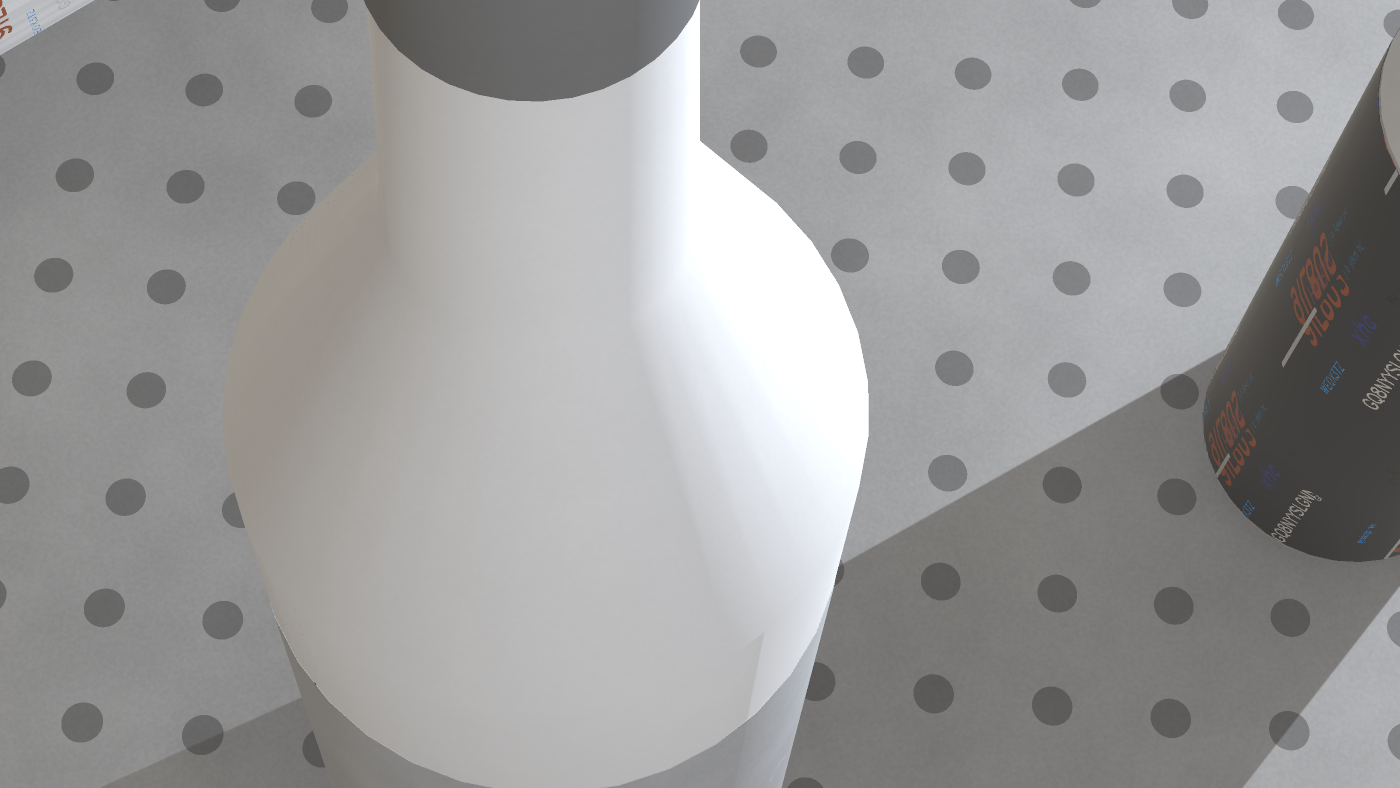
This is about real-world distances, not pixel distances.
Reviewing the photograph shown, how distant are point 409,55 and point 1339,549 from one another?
319 mm

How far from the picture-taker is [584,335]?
262 millimetres

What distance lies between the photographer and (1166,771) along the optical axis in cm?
49.4

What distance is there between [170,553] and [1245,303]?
8.44 inches

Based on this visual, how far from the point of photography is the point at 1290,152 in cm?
54.6

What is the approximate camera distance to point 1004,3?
0.557 meters

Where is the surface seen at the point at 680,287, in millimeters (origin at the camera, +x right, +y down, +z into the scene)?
(-2, -11, 268)

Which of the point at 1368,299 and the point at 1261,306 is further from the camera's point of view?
the point at 1261,306

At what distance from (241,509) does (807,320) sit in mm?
69

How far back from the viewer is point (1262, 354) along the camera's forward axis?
18.57 inches

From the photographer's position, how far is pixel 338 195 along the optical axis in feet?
0.960

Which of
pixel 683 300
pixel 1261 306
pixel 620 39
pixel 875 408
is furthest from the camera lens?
pixel 875 408

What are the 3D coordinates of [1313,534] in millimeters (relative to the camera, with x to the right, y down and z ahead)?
(114, 26, 498)

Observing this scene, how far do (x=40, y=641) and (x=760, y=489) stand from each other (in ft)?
0.794

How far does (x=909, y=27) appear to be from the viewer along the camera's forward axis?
554 mm

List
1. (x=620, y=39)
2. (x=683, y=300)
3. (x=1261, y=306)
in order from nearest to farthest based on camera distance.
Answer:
1. (x=620, y=39)
2. (x=683, y=300)
3. (x=1261, y=306)

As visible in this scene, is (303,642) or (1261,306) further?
(1261,306)

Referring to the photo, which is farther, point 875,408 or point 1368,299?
point 875,408

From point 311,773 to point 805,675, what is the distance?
0.509 feet

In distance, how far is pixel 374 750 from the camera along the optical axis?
0.342 metres

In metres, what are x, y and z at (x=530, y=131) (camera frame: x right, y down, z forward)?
(-0.014, -0.022, 0.226)

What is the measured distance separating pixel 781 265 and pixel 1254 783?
23.6 cm

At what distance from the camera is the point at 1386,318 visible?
423 mm
